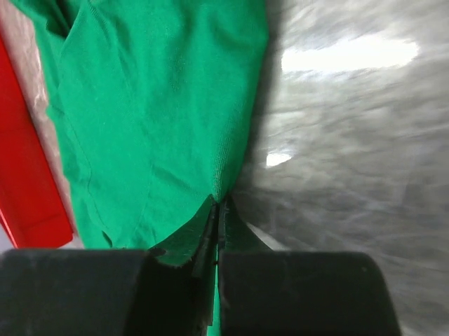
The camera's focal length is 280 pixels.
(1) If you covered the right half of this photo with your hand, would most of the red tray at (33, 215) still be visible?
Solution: Yes
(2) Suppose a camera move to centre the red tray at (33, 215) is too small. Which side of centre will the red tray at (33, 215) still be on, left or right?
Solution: Left
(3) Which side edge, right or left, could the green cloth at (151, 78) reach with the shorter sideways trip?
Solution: Left
